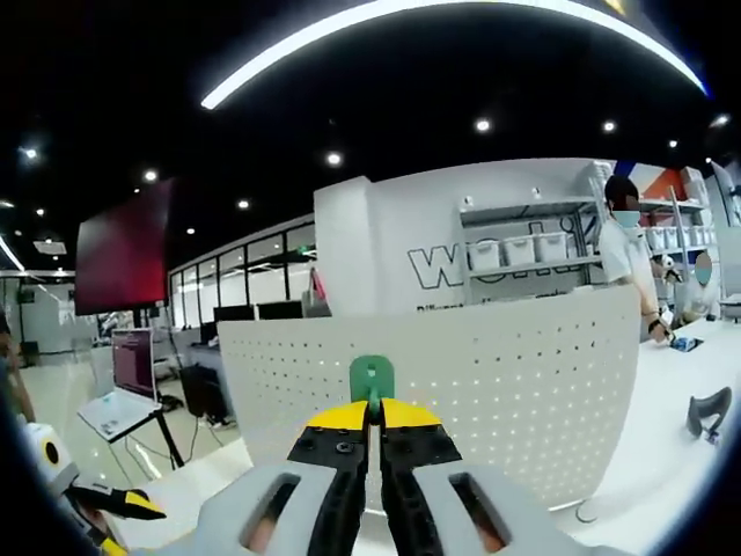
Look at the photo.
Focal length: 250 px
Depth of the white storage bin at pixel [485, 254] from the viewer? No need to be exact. The depth is 78 inches.
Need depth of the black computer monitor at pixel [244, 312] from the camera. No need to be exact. Depth: 103 inches.
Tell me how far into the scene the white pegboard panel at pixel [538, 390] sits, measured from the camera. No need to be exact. Close to 9 inches.
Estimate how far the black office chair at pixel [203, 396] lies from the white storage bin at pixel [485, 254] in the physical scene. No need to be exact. Around 123 inches, point to point.
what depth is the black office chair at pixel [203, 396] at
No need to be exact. About 75 inches.
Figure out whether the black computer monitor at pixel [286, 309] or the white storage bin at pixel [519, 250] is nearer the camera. The white storage bin is nearer.
